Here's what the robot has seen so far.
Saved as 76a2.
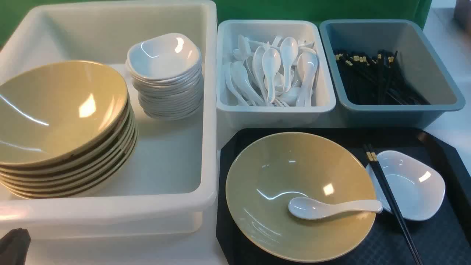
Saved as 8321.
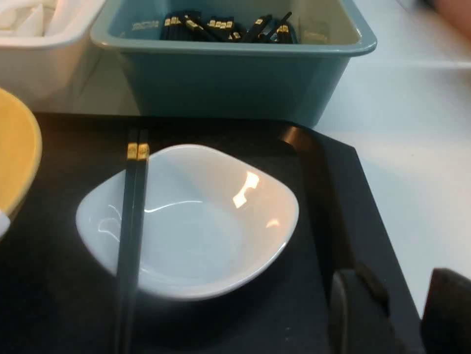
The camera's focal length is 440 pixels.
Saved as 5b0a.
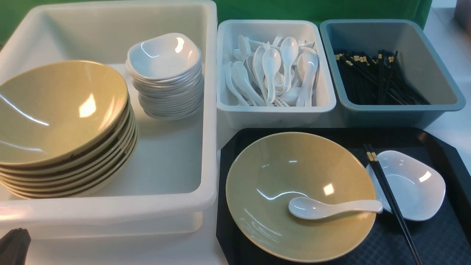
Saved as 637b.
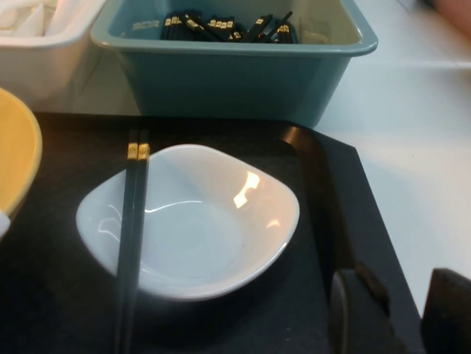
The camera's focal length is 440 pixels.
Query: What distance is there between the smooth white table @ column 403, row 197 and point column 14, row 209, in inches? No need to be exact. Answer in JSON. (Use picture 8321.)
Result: {"value_in": 11}
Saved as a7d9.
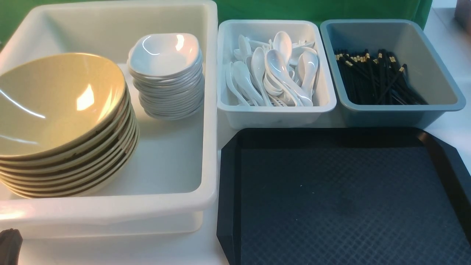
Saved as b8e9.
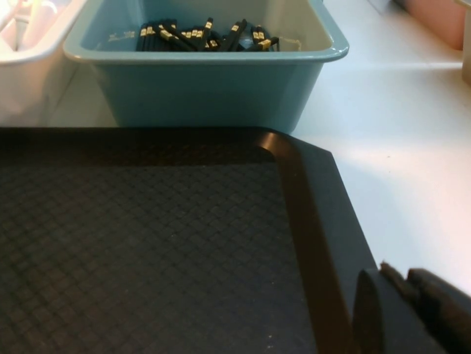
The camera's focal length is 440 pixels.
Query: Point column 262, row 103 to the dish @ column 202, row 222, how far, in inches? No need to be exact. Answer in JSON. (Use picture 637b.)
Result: {"value_in": 5}
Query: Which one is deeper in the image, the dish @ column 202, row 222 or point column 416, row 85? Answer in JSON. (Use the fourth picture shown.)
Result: {"value": "point column 416, row 85"}
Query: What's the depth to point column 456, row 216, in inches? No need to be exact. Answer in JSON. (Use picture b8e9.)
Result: {"value_in": 13}
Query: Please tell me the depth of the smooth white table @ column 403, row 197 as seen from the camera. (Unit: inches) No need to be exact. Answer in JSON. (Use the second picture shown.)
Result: {"value_in": 14}
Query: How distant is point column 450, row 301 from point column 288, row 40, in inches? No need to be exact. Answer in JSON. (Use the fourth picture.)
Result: {"value_in": 19}
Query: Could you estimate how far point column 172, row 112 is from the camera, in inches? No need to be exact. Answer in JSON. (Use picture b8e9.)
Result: {"value_in": 15}
